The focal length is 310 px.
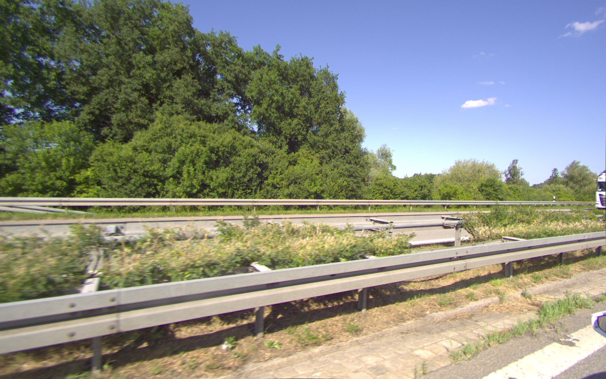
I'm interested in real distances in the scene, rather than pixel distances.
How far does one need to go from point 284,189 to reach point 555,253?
13580 mm

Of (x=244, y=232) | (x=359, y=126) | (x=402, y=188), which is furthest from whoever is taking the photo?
(x=359, y=126)

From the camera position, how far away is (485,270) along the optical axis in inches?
213

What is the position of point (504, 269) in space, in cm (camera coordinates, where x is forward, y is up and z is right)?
(544, -130, 348)

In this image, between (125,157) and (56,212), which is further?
(125,157)

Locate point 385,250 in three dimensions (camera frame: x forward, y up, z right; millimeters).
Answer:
(3623, -658, 938)

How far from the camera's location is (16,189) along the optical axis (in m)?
13.9

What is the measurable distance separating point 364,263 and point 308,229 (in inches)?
43.8

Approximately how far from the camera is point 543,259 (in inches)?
251

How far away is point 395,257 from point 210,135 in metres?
16.5

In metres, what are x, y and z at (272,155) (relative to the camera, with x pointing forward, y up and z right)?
(20.32, 2.27, -2.17)

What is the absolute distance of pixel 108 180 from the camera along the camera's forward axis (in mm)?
15255

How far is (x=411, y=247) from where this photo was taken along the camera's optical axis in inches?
162

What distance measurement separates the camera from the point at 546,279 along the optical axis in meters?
5.48

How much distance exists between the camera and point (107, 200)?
13051mm

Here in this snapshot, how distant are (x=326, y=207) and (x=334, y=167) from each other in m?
2.79

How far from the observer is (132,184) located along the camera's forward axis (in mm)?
15479

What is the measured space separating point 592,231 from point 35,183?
64.1 ft

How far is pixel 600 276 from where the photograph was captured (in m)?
5.96

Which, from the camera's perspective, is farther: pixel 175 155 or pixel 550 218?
pixel 175 155

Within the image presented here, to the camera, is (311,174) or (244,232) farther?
(311,174)

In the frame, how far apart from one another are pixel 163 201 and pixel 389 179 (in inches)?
690

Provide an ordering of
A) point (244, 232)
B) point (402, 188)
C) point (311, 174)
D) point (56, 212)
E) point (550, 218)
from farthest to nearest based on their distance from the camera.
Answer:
point (402, 188) > point (311, 174) > point (56, 212) > point (550, 218) > point (244, 232)
